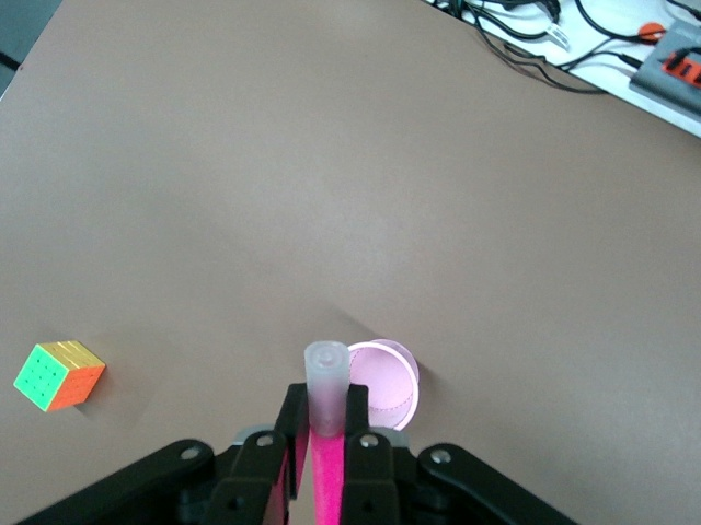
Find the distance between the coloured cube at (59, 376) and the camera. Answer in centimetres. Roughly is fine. ~51 centimetres
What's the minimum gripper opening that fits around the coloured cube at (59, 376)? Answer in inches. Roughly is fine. ~3 inches
